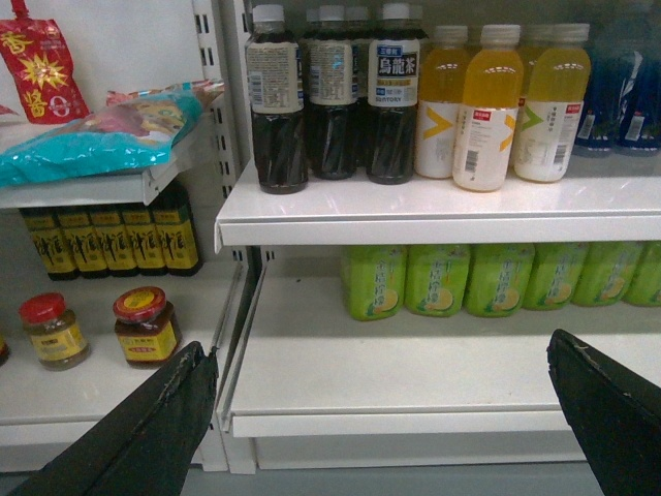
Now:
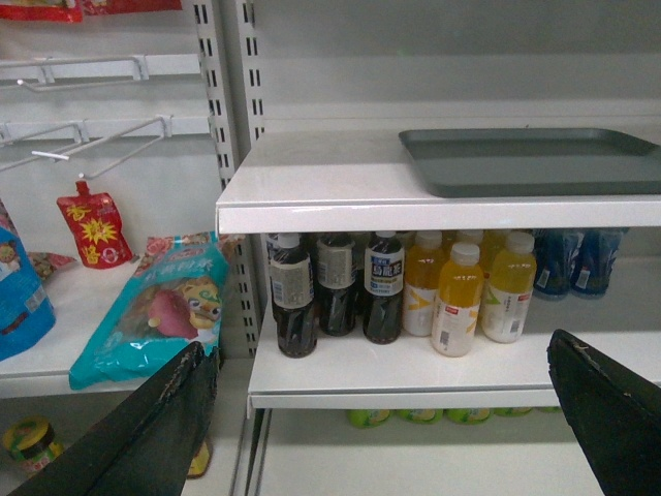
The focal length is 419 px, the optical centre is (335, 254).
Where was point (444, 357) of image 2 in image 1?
[471, 192]
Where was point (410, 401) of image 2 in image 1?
[428, 232]
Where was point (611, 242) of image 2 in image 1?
out of view
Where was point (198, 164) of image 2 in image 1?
out of view
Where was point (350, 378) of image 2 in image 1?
[350, 209]
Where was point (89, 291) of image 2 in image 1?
[29, 135]
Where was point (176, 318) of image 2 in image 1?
[122, 121]
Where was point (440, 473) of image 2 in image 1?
[461, 364]
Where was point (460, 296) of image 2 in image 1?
[493, 95]
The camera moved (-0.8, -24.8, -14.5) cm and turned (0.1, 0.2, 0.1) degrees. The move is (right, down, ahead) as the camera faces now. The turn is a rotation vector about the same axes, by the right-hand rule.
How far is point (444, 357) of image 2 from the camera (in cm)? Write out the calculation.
In image 1: (471, 192)
Lens distortion: small
Without the rotation = (471, 192) rotated by (-0.1, -0.2, -0.1) degrees = (469, 193)
Shift in y = 193 - 357 = -164 px
Pixels from centre = 193 - 254 = -61 px
Depth = (focal length * move down - pixels from centre * move ahead) / shift = (419 * (-24.8) - (-61) * (-14.5)) / (-164) = (-10391.2 - 884.5) / (-164) = -11275.7 / (-164) = 68.8 cm
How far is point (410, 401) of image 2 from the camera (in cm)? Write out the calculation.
In image 1: (428, 232)
Lens distortion: small
Without the rotation = (428, 232) rotated by (-0.1, -0.2, -0.1) degrees = (426, 233)
Shift in y = 233 - 401 = -168 px
Pixels from centre = 233 - 254 = -21 px
Depth = (focal length * move down - pixels from centre * move ahead) / shift = (419 * (-24.8) - (-21) * (-14.5)) / (-168) = (-10391.2 - 304.5) / (-168) = -10695.7 / (-168) = 63.7 cm
